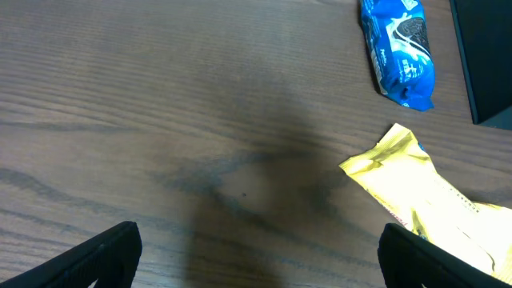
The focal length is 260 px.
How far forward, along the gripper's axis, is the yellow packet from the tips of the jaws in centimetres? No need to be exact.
6 cm

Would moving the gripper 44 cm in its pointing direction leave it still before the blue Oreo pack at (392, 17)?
no

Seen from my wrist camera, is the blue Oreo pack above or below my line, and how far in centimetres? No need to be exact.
7 cm up

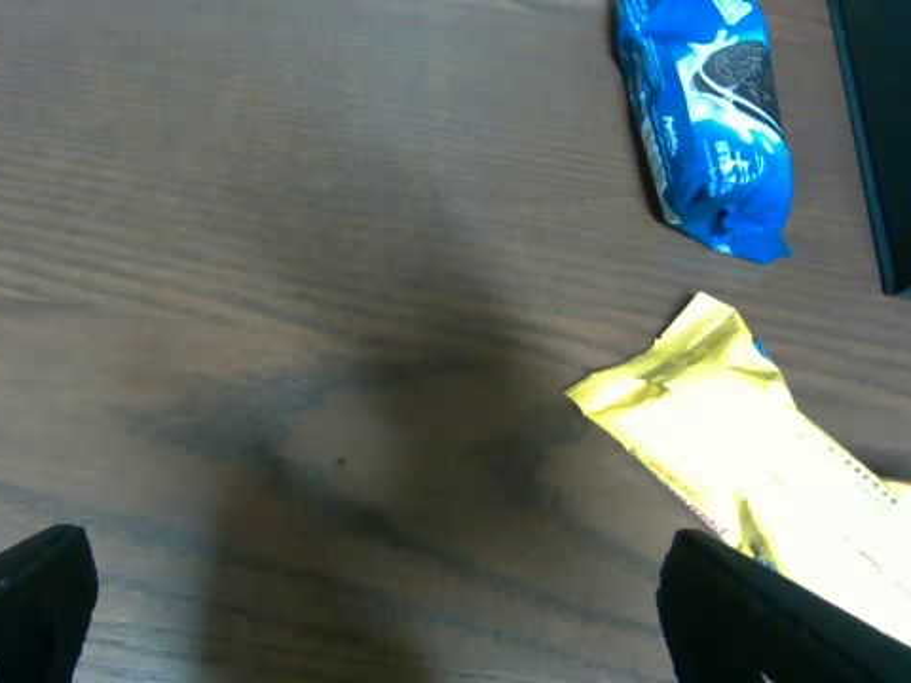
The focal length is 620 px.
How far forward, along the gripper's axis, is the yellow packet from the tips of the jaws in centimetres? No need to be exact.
6 cm

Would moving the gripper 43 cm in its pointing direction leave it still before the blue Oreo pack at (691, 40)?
no

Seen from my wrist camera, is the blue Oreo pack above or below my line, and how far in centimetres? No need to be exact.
7 cm up

